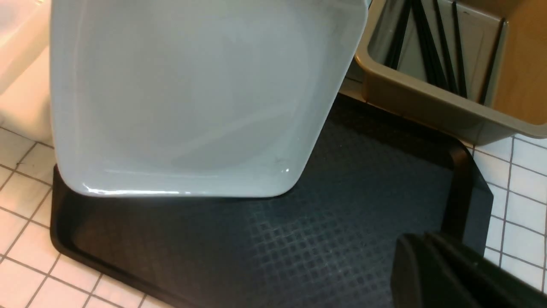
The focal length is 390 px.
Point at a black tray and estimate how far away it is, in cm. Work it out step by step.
Location: (295, 249)
Opposite edges: (52, 202), (491, 200)
Apparent span = √((491 − 52)² + (202 − 200)²) = 439 px
Real span ≈ 46.3 cm
Depth = focal length × real span ÷ apparent span = 390 × 46.3 ÷ 439 = 41.1 cm
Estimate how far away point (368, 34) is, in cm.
43.7
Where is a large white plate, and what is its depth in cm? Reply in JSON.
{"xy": [196, 81], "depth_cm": 27.6}
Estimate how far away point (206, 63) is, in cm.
26.6
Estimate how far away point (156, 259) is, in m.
0.390
